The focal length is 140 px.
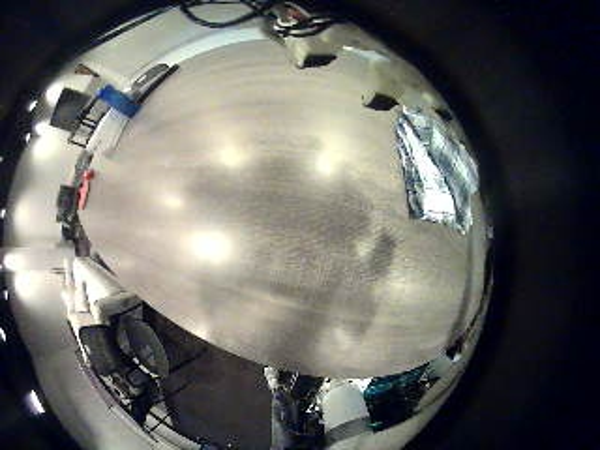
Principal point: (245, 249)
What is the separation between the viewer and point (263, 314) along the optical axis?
16.8 centimetres

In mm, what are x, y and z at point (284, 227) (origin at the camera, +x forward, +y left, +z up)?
(163, -48, 26)

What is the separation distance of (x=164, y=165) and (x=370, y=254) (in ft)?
1.196

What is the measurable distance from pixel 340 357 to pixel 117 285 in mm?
1593

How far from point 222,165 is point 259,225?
110 millimetres

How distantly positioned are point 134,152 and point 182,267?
37.4 centimetres

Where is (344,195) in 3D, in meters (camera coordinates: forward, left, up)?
(0.141, -0.121, 0.065)

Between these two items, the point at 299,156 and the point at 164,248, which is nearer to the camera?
the point at 299,156

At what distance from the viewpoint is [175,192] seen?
0.213 m

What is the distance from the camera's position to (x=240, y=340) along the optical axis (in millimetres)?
176

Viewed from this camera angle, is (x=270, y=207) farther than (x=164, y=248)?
No

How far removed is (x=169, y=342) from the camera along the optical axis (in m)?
1.220

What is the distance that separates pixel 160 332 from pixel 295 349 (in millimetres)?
1684

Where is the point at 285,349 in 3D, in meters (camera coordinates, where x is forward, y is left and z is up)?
(0.158, -0.056, -0.134)

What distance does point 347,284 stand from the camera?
14.0 centimetres

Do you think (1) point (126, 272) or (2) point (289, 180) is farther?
(1) point (126, 272)

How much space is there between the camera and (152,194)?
232mm

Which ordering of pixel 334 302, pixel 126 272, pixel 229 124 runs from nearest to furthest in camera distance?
pixel 334 302 → pixel 229 124 → pixel 126 272

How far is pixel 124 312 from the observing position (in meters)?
0.835

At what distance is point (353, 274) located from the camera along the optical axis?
0.138 m

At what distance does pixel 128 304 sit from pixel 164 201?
4.242 ft

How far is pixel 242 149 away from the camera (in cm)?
17.9

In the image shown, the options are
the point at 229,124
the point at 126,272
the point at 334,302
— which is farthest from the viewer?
the point at 126,272
